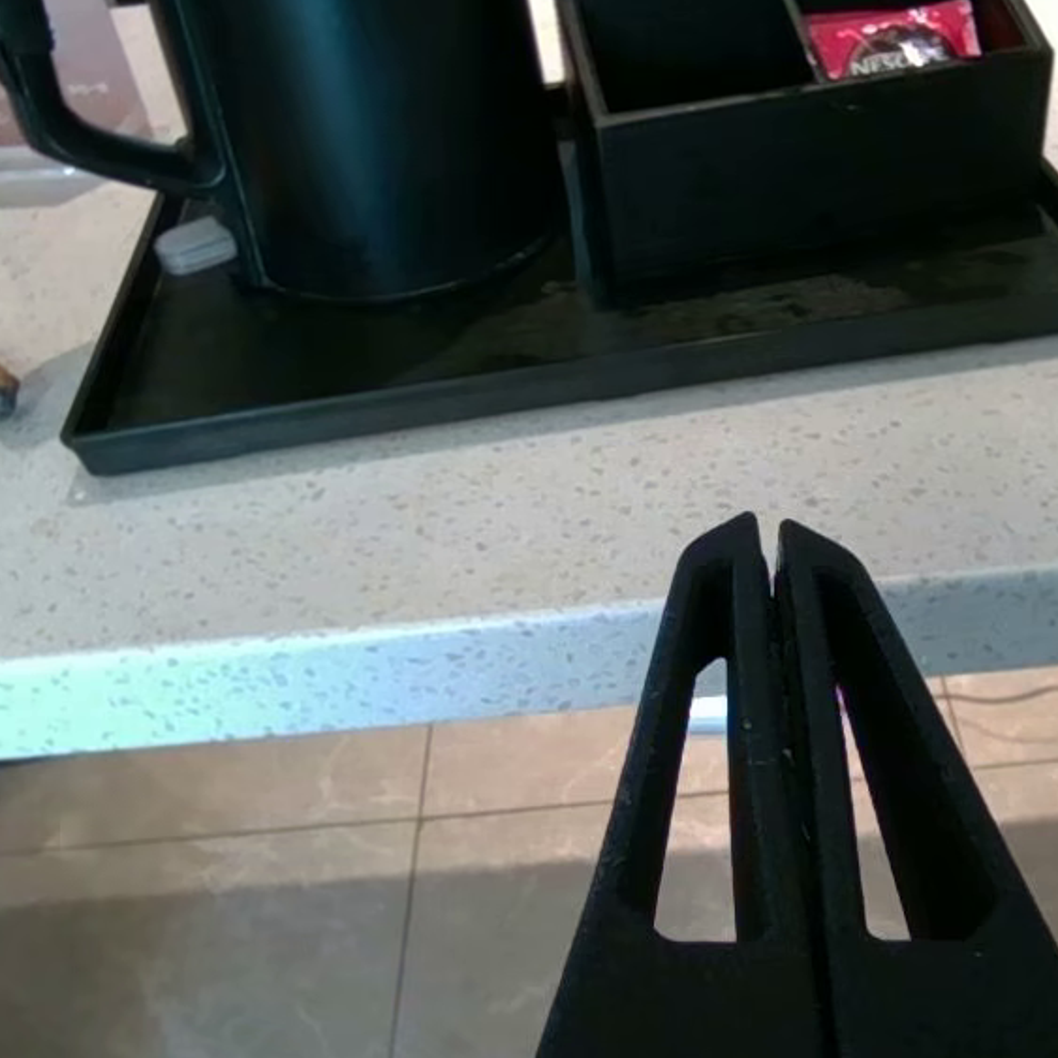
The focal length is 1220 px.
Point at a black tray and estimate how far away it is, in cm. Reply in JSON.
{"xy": [232, 369], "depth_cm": 43.6}
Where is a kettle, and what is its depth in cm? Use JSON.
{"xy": [365, 153], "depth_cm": 42.3}
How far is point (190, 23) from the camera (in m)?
0.402
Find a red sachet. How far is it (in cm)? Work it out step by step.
Location: (865, 40)
Opposite edges: (813, 48), (973, 27)
Size in pixels = sqrt((973 - 813)^2 + (48 - 27)^2) = 161 px
Actual size: about 6.2 cm
Depth = focal length * actual size / size in pixels = 1220 * 6.2 / 161 = 47.0 cm
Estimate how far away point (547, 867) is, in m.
1.325
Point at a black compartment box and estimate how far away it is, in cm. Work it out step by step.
Location: (748, 156)
Opposite edges: (574, 112), (1049, 49)
Size in pixels = sqrt((1049 - 574)^2 + (112 - 49)^2) = 479 px
Actual size: about 16.8 cm
Depth = focal length * actual size / size in pixels = 1220 * 16.8 / 479 = 42.8 cm
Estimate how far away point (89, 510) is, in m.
0.387
